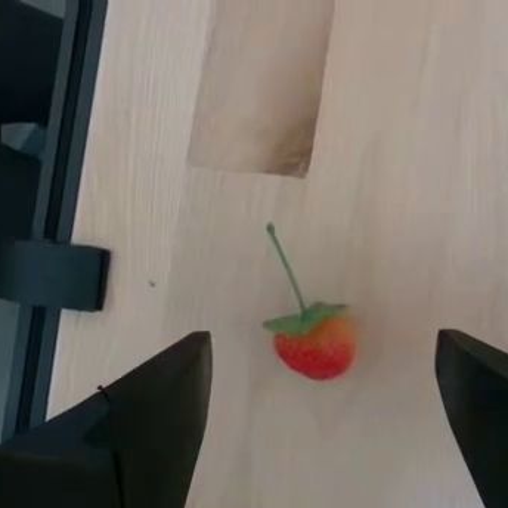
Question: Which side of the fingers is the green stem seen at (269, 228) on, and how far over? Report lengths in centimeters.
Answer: left by 1.3 cm

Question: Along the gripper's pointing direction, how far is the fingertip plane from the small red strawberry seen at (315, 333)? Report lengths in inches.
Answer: 1.5 in

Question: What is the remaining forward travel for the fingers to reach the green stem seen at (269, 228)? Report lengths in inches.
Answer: 2.8 in

